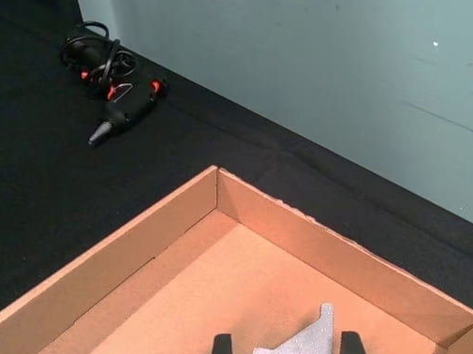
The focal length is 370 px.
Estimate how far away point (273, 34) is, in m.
0.642
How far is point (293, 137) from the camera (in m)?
0.370
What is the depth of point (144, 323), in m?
0.217
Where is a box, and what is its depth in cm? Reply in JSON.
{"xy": [220, 258], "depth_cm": 25.8}
